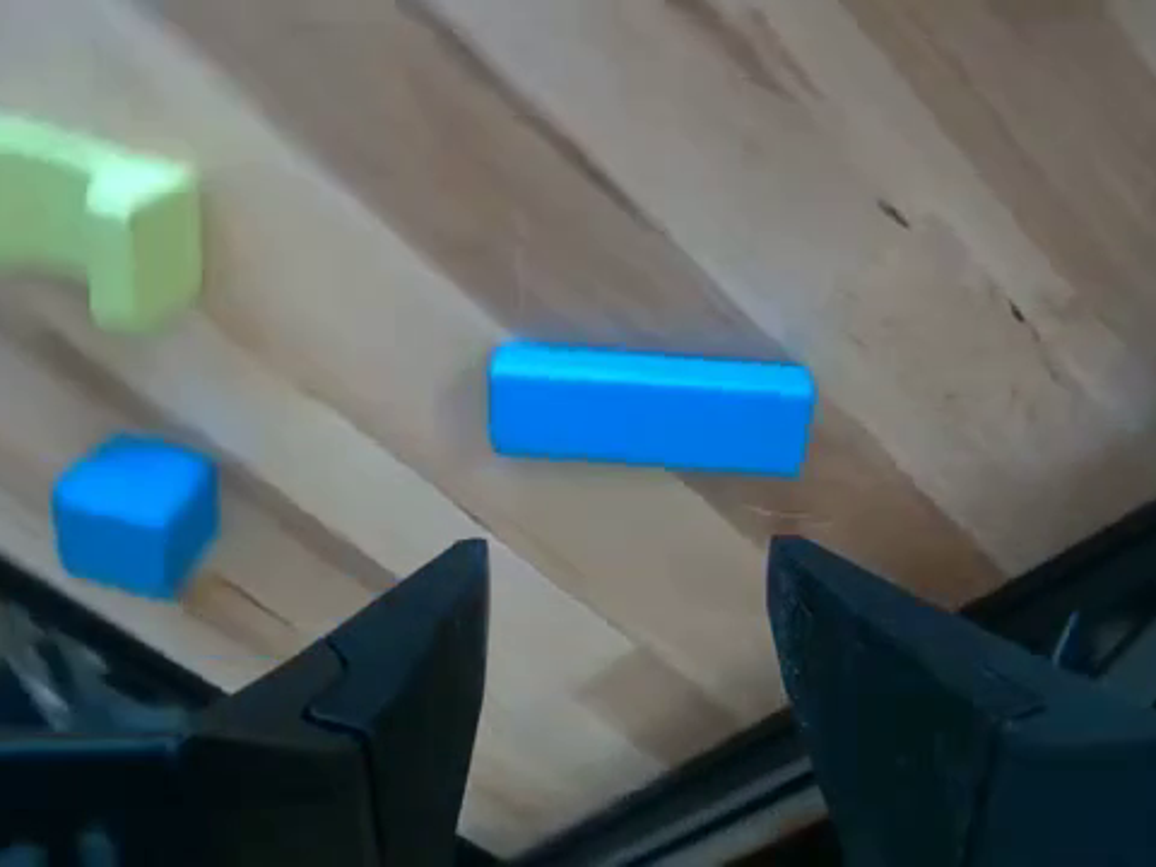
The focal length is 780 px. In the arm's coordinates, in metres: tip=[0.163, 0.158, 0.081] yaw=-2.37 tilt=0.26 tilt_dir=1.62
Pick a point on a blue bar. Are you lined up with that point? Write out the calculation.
Blue bar: pixel (651, 403)
Spot straight below the gripper: (677, 305)
Offset right in the image ≈ -0.005 m
Offset up in the image ≈ -0.018 m
Image right, in the arm's axes = (cos(yaw), sin(yaw)) = (cos(-2.37), sin(-2.37)) = (-0.717, -0.697)
Image up, in the arm's axes = (-sin(yaw), cos(yaw)) = (0.697, -0.717)
Move = offset right * image right + offset up * image up = -0.005 * (-0.717, -0.697) + (-0.018) * (0.697, -0.717) = (-0.009, 0.016) m
New position = tip + move = (0.163, 0.158) + (-0.009, 0.016) = (0.154, 0.174) m
Length of the move = sqrt((-0.009)^2 + 0.016^2) = 0.018 m
Lined up (within 0.02 m)? 0.018 < 0.02, so yes
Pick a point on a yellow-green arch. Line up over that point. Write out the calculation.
Yellow-green arch: pixel (27, 205)
Spot straight below the gripper: (677, 305)
Offset right in the image ≈ -0.147 m
Offset up in the image ≈ 0.026 m
Image right, in the arm's axes = (cos(yaw), sin(yaw)) = (cos(-2.37), sin(-2.37)) = (-0.717, -0.697)
Image up, in the arm's axes = (-sin(yaw), cos(yaw)) = (0.697, -0.717)
Move = offset right * image right + offset up * image up = -0.147 * (-0.717, -0.697) + 0.026 * (0.697, -0.717) = (0.124, 0.084) m
New position = tip + move = (0.163, 0.158) + (0.124, 0.084) = (0.287, 0.242) m
Length of the move = sqrt(0.124^2 + 0.084^2) = 0.150 m
Already lined up (within 0.02 m)? 0.150 >= 0.02, so no
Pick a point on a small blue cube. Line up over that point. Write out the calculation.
Small blue cube: pixel (133, 511)
Spot straight below the gripper: (677, 305)
Offset right in the image ≈ -0.136 m
Offset up in the image ≈ -0.051 m
Image right, in the arm's axes = (cos(yaw), sin(yaw)) = (cos(-2.37), sin(-2.37)) = (-0.717, -0.697)
Image up, in the arm's axes = (-sin(yaw), cos(yaw)) = (0.697, -0.717)
Move = offset right * image right + offset up * image up = -0.136 * (-0.717, -0.697) + (-0.051) * (0.697, -0.717) = (0.062, 0.131) m
New position = tip + move = (0.163, 0.158) + (0.062, 0.131) = (0.225, 0.289) m
Length of the move = sqrt(0.062^2 + 0.131^2) = 0.145 m
Already lined up (within 0.02 m)? 0.145 >= 0.02, so no
